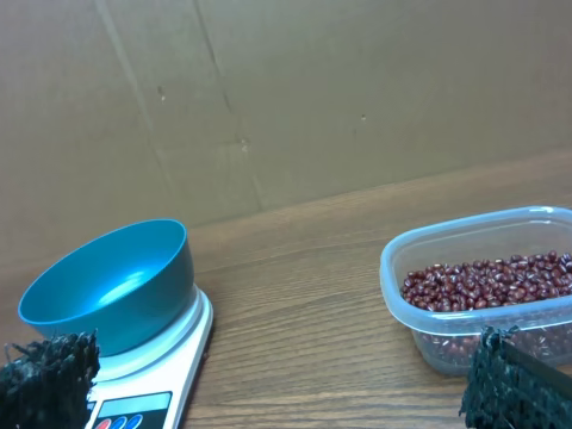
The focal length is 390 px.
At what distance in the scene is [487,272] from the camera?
30.7 centimetres

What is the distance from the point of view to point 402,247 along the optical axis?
1.071 feet

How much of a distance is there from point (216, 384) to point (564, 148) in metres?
0.559

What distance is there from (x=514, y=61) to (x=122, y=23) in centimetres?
55.3

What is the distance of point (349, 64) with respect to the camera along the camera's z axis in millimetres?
545

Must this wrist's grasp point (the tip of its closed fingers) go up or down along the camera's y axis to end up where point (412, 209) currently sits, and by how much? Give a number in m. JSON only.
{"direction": "up", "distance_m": 0.042}

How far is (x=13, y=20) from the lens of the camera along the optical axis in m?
0.574

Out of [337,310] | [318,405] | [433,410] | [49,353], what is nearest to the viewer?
[49,353]

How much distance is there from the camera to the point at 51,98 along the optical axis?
61.8 cm

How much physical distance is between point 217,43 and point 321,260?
34.4cm

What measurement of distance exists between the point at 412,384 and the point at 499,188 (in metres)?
0.323

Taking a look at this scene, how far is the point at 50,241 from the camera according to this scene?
73.9 cm

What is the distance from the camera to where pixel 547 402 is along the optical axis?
2.73 inches

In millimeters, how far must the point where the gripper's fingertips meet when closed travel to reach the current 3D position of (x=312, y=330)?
284

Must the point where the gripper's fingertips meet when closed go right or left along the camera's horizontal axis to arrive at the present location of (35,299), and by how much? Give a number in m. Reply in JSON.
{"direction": "left", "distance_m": 0.245}

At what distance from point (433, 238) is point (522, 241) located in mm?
72

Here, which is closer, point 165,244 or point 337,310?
point 337,310

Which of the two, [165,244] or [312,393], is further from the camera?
[165,244]

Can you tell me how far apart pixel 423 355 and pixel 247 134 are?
0.425m

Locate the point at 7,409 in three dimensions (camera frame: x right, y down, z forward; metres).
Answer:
(-0.048, 0.034, 0.066)

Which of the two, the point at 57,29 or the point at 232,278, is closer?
the point at 232,278

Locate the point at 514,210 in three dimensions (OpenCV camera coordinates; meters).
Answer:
(0.189, -0.003, 0.319)

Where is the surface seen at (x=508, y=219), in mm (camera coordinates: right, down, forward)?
(184, 4, 318)

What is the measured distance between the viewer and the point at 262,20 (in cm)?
53.5

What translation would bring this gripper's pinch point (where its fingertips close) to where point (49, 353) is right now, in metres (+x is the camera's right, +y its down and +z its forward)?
(-0.048, -0.006, -0.017)

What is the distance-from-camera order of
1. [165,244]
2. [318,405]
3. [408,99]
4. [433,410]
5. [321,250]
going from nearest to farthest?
[433,410]
[318,405]
[165,244]
[321,250]
[408,99]

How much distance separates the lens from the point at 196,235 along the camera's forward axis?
645 millimetres
